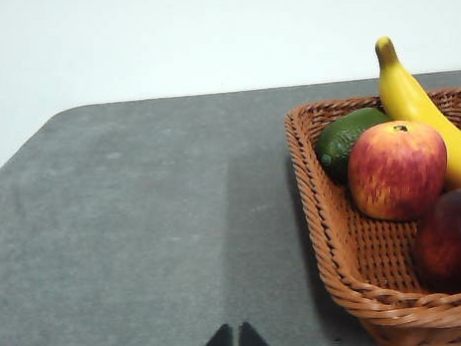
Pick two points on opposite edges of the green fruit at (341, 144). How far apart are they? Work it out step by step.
True size ≈ 6.6 cm
Edge pixels: (325, 168), (367, 107)
Apparent size = √((367 − 325)² + (168 − 107)²) = 74 px
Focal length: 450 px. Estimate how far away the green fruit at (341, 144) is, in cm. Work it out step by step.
Depth = focal length × true size / apparent size = 450 × 6.6 / 74 = 40.1 cm
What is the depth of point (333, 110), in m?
0.431
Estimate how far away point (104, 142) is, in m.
0.571
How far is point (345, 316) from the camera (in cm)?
28.1
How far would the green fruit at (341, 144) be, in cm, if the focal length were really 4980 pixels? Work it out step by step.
Depth = focal length × true size / apparent size = 4980 × 6.6 / 74 = 444.2 cm
